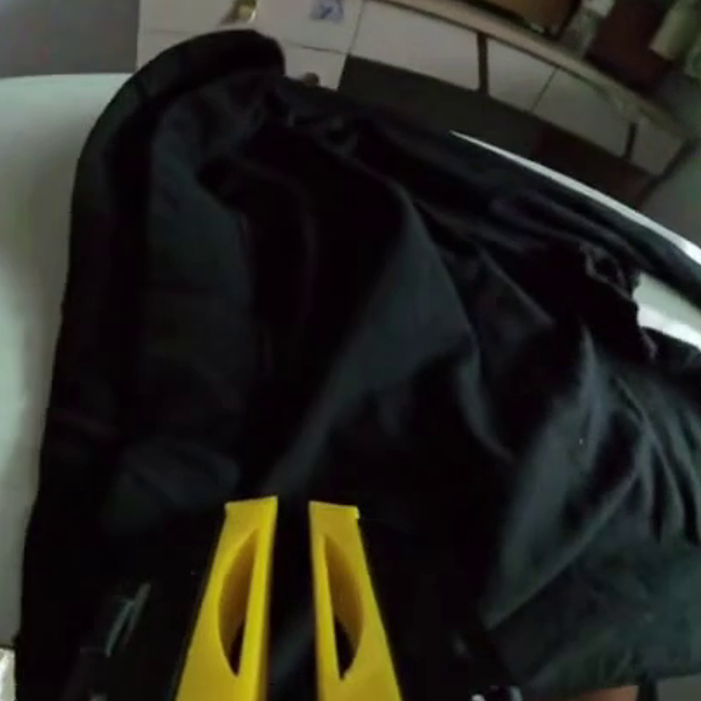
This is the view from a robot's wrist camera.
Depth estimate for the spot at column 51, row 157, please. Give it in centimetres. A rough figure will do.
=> 28
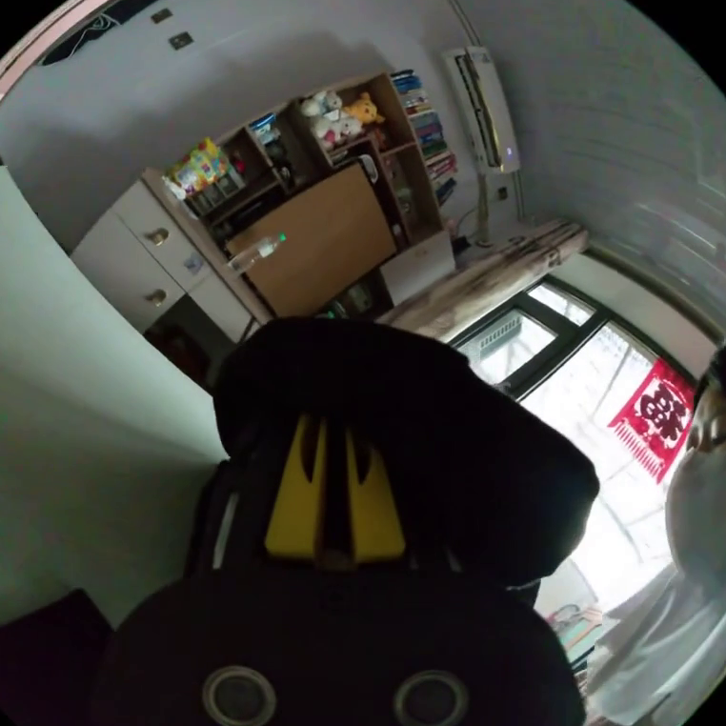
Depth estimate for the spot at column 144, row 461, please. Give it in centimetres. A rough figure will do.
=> 16
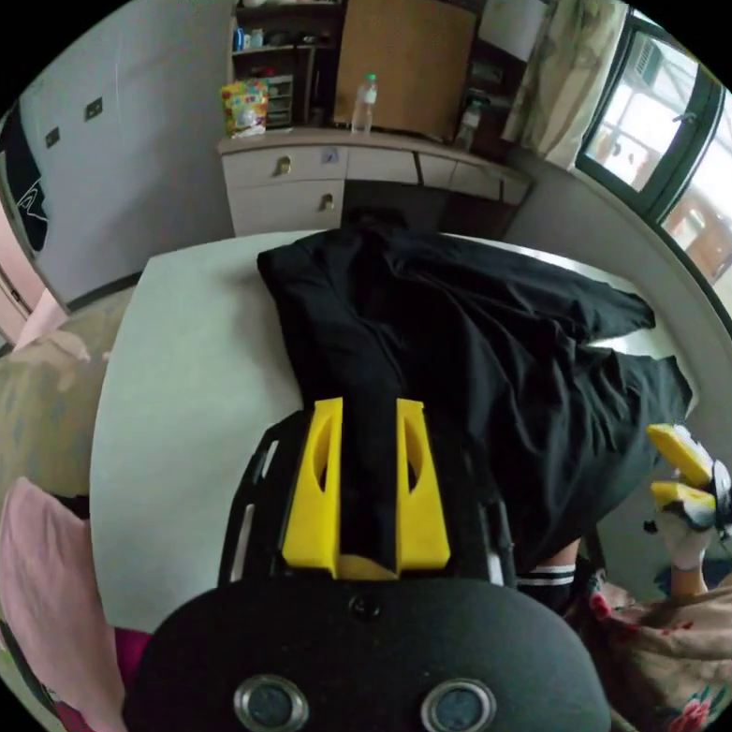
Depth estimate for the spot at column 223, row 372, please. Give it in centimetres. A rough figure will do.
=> 20
